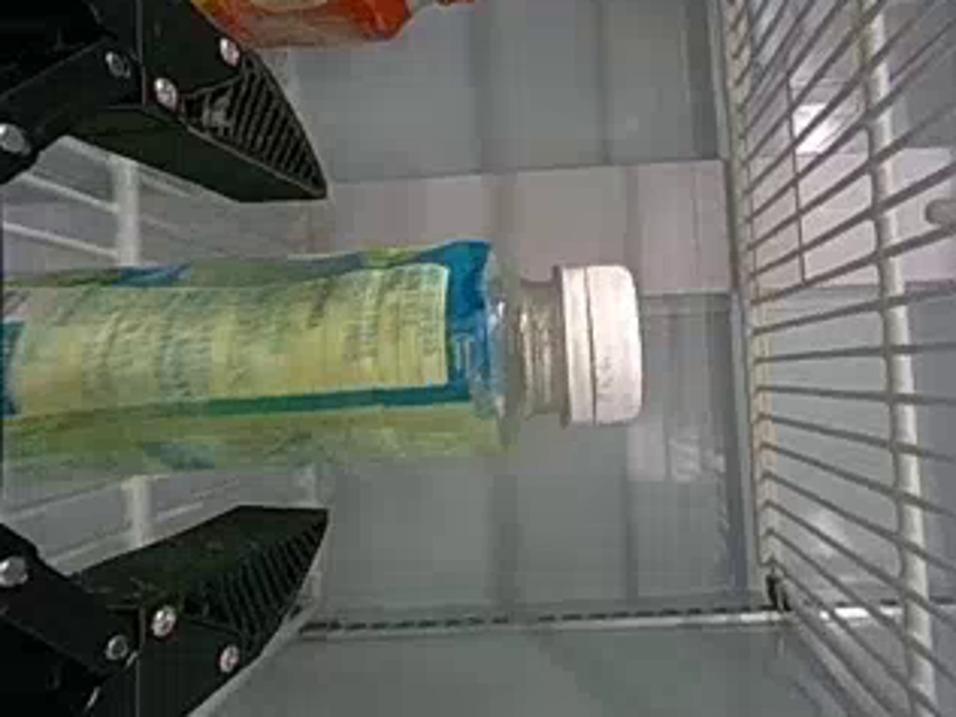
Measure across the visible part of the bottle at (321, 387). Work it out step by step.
True size ≈ 4.7 cm
Endpoints: (313, 261), (326, 457)
Apparent size = √((326 − 313)² + (457 − 261)²) = 196 px
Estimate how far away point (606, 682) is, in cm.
30.8
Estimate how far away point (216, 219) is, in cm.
40.3
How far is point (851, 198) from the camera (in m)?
0.399
